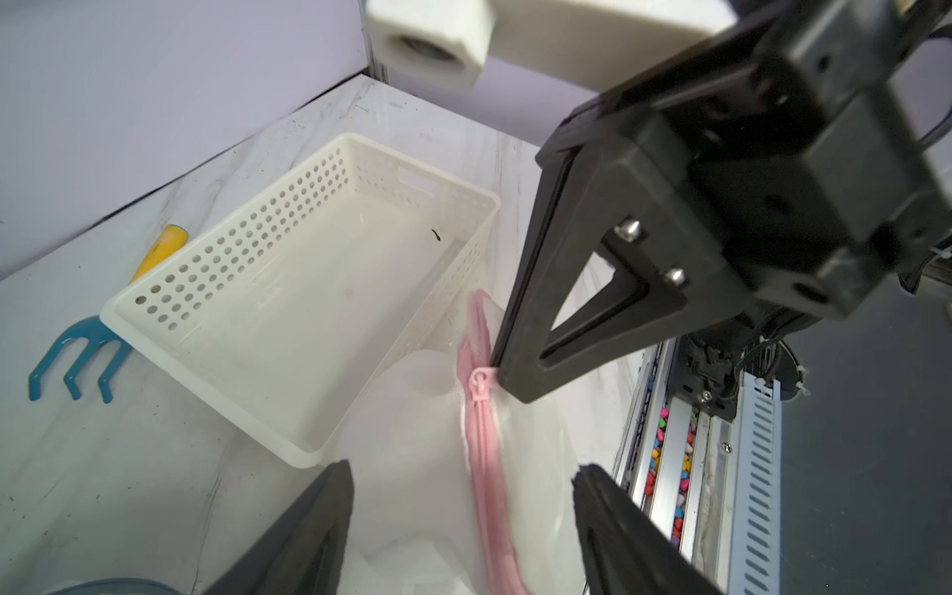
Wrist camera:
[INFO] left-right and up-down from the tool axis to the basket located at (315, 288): 19.4 cm left, 9.9 cm down
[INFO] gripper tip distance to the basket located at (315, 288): 38.7 cm
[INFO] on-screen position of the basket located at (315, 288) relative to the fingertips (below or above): above
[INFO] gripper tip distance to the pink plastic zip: 3.6 cm
